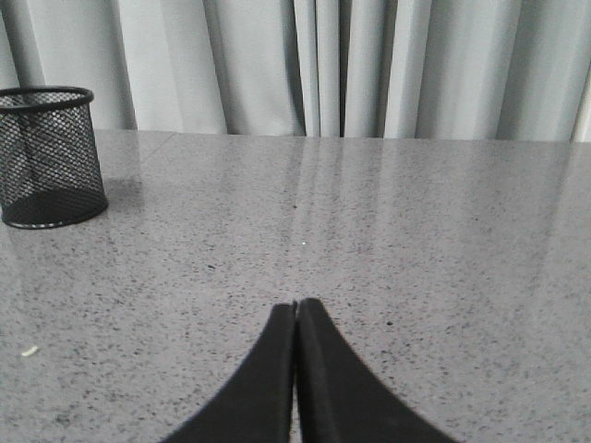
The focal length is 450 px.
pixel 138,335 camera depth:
247mm.
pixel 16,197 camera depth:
354mm.
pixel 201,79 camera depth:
631mm.
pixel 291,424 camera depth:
64mm.
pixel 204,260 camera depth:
321mm.
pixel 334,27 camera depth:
609mm.
